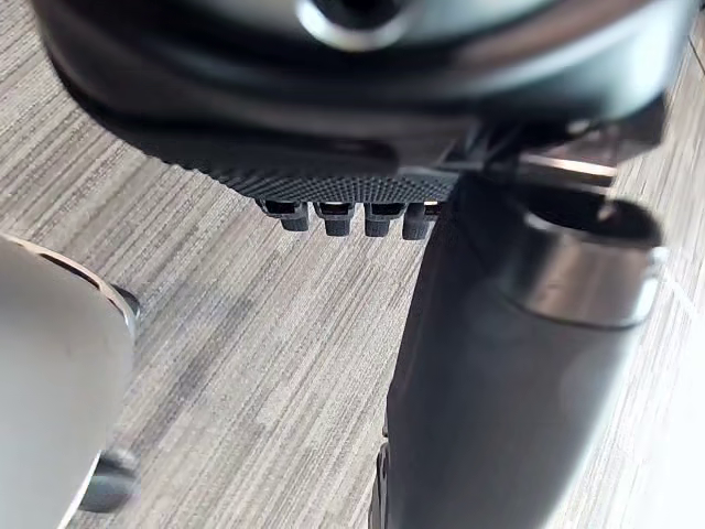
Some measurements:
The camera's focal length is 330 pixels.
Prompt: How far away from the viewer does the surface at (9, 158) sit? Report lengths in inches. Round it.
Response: Roughly 18 inches from the viewpoint.

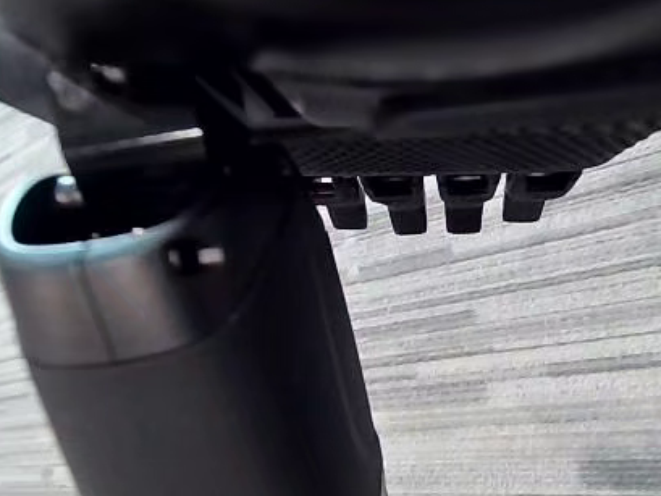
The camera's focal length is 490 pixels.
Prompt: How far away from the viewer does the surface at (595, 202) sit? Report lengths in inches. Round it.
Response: Roughly 24 inches from the viewpoint.

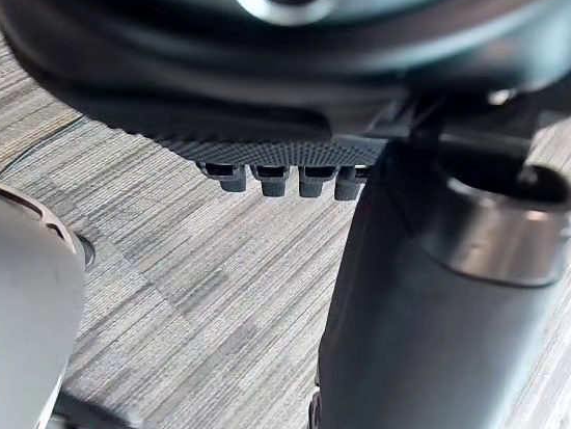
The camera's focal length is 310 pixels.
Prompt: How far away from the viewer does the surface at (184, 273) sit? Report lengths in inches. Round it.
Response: Roughly 23 inches from the viewpoint.

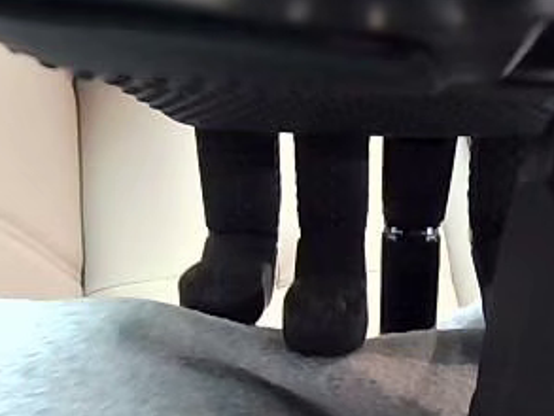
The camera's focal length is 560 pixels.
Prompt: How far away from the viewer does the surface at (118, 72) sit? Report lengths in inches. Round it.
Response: Roughly 3 inches from the viewpoint.

